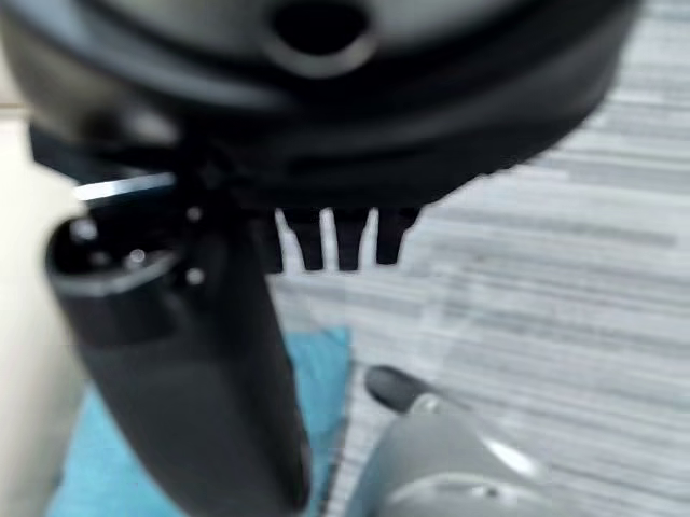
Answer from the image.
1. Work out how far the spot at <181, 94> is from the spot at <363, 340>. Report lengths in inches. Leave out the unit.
21.4
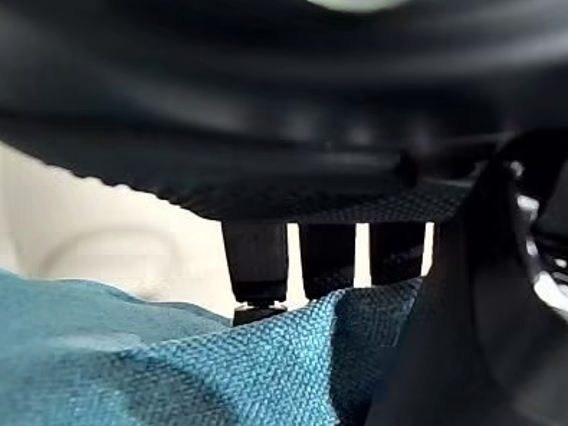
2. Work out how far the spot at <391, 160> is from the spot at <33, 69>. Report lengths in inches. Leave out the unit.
1.8
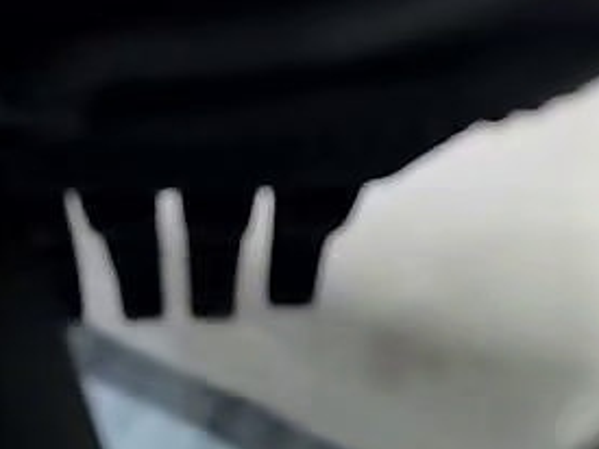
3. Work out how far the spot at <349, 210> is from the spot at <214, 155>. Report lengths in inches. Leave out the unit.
2.2
